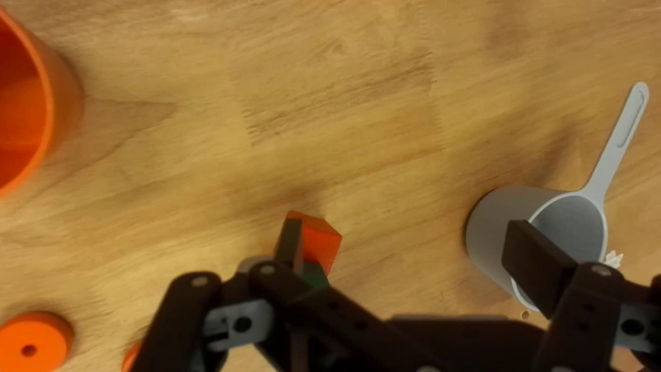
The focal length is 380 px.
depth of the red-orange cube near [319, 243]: 22 cm
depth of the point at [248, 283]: 11 cm
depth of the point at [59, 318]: 21 cm
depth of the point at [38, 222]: 20 cm
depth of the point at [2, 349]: 20 cm
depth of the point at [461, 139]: 28 cm
